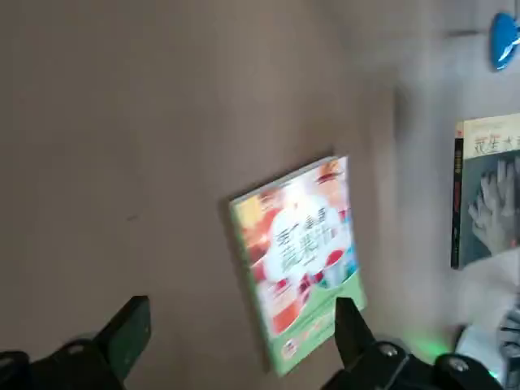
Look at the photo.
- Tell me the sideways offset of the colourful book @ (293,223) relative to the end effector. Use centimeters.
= right by 4.3
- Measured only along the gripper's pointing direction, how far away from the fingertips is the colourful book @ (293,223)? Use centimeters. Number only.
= 22.6
